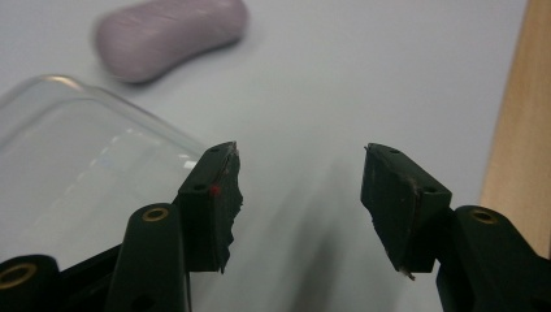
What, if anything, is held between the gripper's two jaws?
Nothing is held between the jaws; the gripper is open and empty.
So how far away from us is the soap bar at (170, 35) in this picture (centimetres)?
16.2 cm
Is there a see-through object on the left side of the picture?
Yes, there is.
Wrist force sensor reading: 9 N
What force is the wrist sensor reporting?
The wrist force sensor is reporting 9 N.
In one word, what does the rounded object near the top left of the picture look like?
Soap
